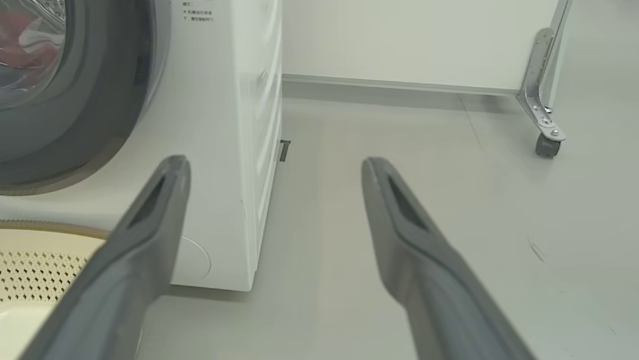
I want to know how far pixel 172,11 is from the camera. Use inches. 14.7
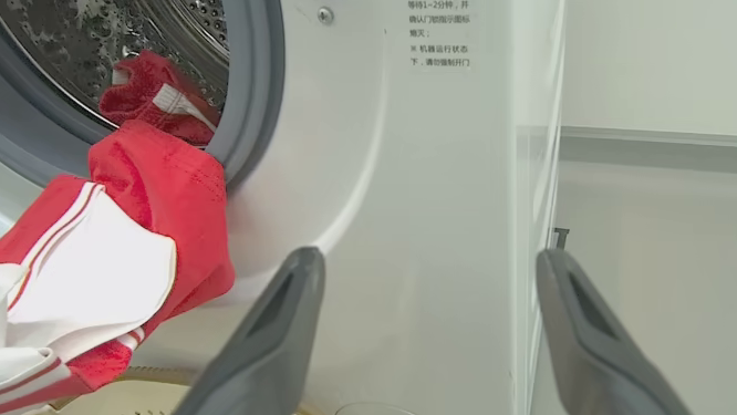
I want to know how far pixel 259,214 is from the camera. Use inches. 14.5
